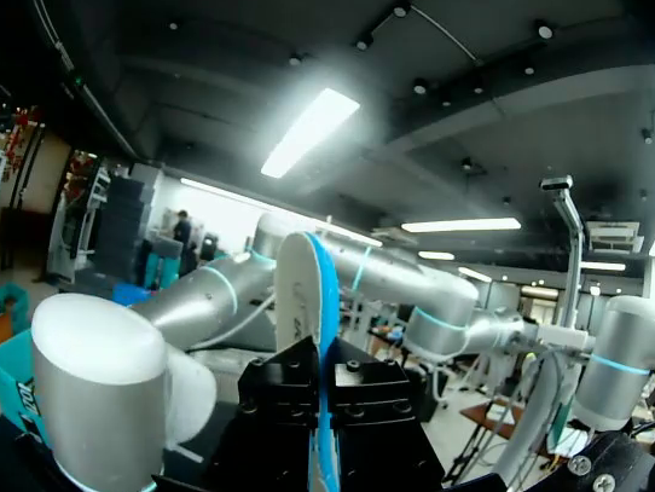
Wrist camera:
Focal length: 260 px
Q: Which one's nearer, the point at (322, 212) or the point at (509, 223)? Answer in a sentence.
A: The closer one is the point at (509, 223).
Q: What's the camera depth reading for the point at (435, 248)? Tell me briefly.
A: About 491 cm from the camera.
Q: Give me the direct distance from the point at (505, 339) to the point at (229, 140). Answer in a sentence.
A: My estimate is 425 cm.
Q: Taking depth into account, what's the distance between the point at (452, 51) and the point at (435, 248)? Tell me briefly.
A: Around 405 cm, point to point.
